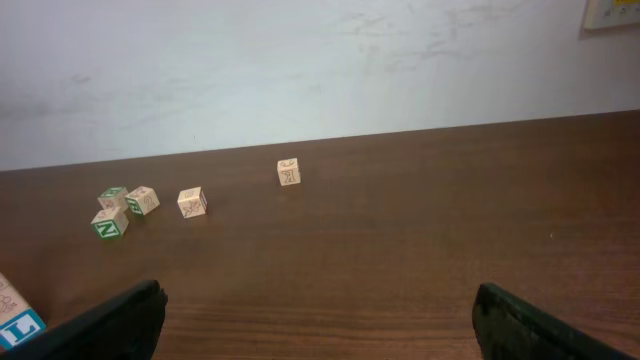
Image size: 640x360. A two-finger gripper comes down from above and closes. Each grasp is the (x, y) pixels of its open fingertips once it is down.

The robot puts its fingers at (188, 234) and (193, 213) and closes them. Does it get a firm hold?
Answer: No

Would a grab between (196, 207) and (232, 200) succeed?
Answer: No

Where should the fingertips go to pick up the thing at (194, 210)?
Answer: [[177, 211], [213, 203]]

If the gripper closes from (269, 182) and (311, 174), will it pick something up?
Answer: Yes

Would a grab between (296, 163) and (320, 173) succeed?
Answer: No

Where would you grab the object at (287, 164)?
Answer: [[271, 189], [310, 167]]

